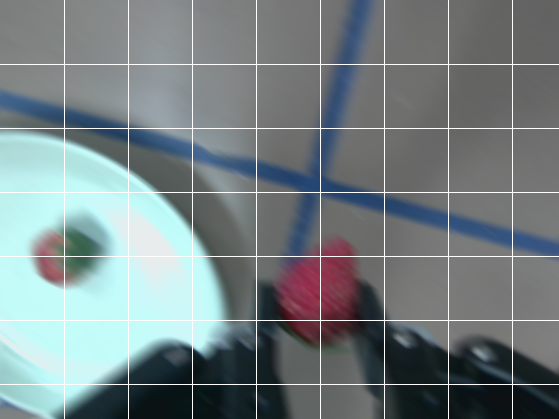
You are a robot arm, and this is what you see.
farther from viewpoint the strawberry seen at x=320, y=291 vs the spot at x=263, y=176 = The spot at x=263, y=176
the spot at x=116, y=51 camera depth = 20.8 cm
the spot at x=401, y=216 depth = 23.0 cm
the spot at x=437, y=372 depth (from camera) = 9.2 cm
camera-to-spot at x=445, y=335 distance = 25.8 cm
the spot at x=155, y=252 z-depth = 24.1 cm
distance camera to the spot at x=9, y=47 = 21.0 cm
